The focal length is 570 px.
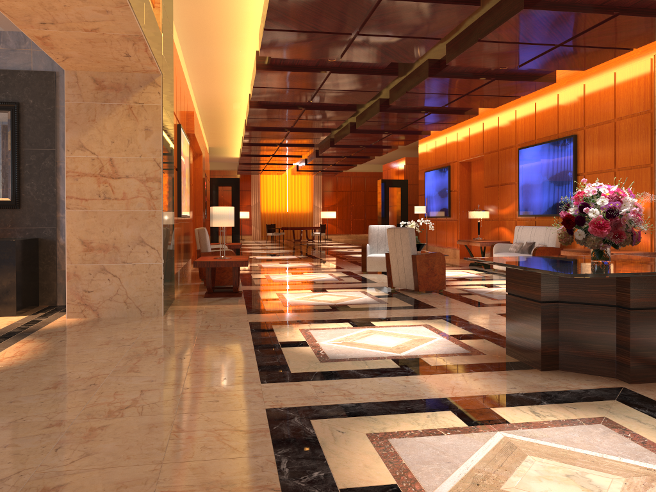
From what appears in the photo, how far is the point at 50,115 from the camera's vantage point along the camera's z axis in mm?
7195

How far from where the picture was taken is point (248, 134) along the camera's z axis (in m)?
14.5

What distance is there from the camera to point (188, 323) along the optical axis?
5970mm

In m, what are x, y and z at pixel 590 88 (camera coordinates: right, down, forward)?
(4.50, -2.31, 9.74)

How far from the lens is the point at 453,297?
7.85m

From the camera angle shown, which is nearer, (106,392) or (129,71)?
(106,392)

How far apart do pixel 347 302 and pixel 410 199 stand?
599 inches

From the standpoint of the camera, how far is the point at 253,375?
3.95m

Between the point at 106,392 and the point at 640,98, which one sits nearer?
the point at 106,392

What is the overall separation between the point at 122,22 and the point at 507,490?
441 centimetres

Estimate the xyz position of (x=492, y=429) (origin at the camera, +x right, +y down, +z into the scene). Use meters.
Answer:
(0.85, 1.06, 2.92)

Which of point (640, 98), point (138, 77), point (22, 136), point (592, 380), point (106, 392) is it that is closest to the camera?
point (106, 392)

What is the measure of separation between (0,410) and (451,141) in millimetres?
14028

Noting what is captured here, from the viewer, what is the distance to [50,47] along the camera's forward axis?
17.7 feet

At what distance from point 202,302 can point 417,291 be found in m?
3.03

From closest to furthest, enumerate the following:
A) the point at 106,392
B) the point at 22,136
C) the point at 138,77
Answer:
the point at 106,392 → the point at 138,77 → the point at 22,136

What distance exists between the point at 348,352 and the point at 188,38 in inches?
277

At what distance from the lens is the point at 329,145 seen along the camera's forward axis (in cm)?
1739

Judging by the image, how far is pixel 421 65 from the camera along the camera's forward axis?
911cm

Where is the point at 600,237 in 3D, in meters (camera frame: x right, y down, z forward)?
(1.99, 0.10, 4.15)

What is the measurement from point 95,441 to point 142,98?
4.46 meters

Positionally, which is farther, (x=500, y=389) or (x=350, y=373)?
(x=350, y=373)

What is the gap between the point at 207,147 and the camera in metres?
23.3
